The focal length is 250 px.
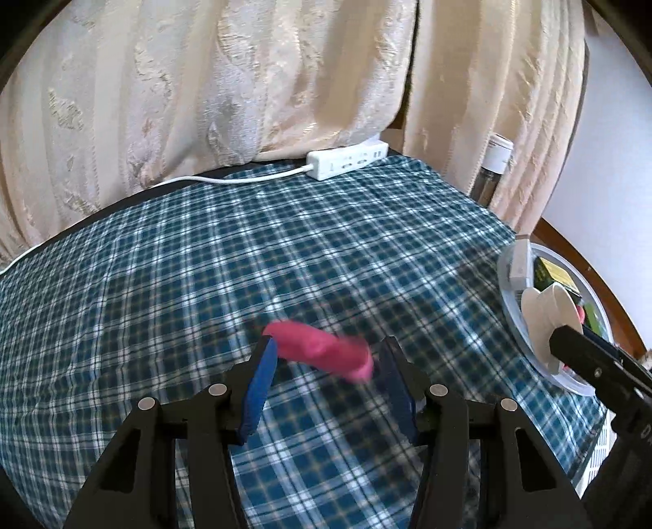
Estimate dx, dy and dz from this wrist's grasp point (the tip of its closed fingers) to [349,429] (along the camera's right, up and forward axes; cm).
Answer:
(1.6, -7.1, 1.8)

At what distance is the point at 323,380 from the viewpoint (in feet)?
0.572

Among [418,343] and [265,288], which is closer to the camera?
[418,343]

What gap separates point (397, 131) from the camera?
1.667ft

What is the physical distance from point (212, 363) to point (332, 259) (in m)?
0.156

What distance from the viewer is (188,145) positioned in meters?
0.328

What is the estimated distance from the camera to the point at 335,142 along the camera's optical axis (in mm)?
364

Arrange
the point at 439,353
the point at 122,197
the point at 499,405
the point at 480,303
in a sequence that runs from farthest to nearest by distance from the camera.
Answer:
the point at 122,197 > the point at 480,303 > the point at 439,353 > the point at 499,405

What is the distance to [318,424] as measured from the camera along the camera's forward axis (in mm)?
151

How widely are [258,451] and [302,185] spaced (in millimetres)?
357

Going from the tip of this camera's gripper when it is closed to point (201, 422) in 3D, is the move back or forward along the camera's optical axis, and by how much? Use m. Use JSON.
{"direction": "back", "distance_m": 0.072}

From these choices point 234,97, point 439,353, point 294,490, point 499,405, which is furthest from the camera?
point 234,97

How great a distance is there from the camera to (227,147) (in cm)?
35.0

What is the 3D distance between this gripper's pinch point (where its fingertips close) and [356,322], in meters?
0.085

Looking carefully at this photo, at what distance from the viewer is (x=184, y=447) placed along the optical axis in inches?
4.83

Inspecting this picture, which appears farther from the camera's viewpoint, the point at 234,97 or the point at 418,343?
the point at 234,97

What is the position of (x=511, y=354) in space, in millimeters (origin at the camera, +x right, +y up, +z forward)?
(179, -75, 187)

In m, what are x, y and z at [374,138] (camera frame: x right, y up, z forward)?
(0.096, 0.280, 0.448)

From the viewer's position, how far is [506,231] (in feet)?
1.103

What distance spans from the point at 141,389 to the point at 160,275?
129 mm

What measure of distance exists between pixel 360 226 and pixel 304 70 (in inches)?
12.20

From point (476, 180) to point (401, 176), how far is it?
30.5cm

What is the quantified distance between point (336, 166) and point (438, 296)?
0.275 metres

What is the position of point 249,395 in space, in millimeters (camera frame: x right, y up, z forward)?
(-26, -40, 75)

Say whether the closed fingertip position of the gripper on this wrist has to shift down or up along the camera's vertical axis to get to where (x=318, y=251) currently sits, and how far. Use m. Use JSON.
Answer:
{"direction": "up", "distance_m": 0.062}

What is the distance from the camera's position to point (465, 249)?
0.292 meters

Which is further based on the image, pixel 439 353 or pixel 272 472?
pixel 439 353
